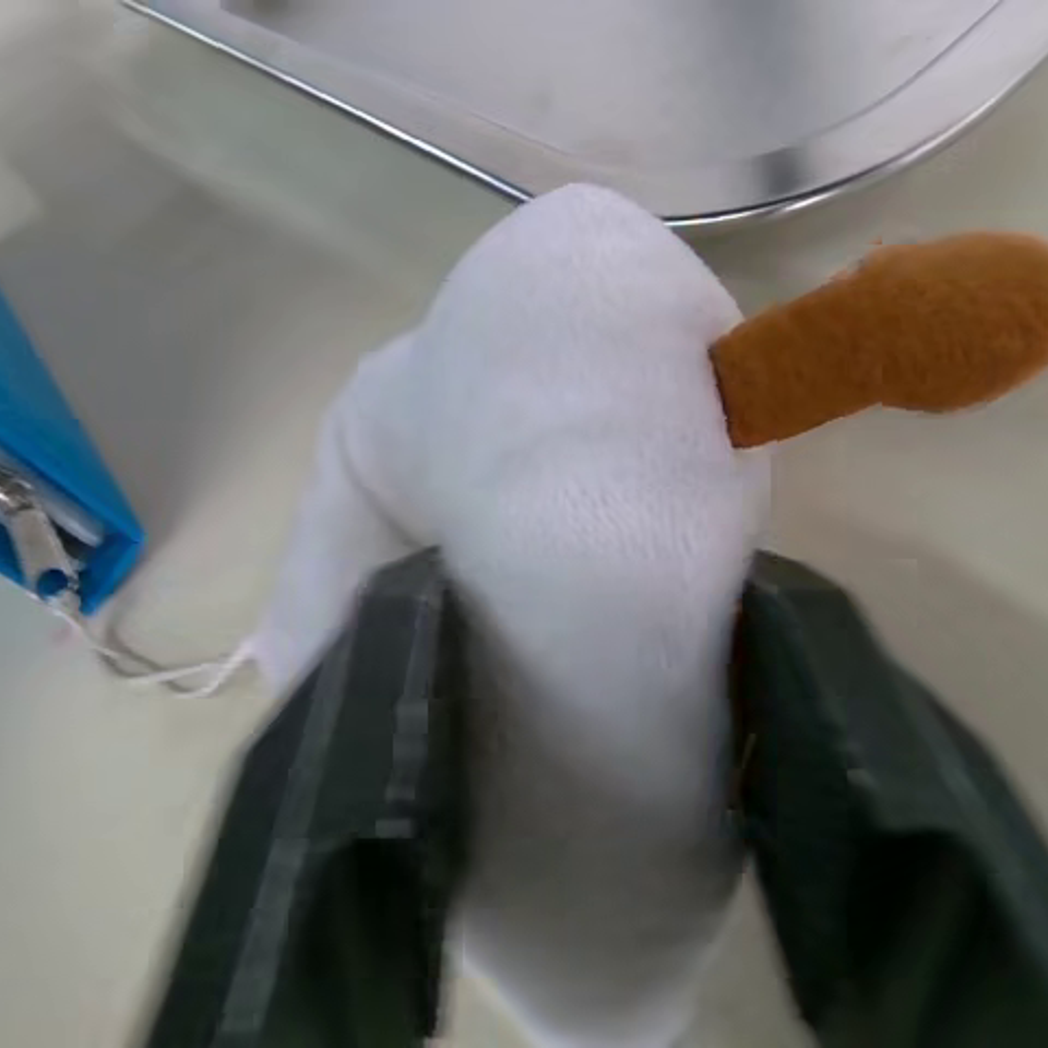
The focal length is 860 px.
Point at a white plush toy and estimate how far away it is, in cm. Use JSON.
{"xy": [564, 459], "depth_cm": 7.7}
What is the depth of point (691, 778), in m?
0.07
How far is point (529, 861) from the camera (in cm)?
7.9
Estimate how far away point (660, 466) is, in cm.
7.6
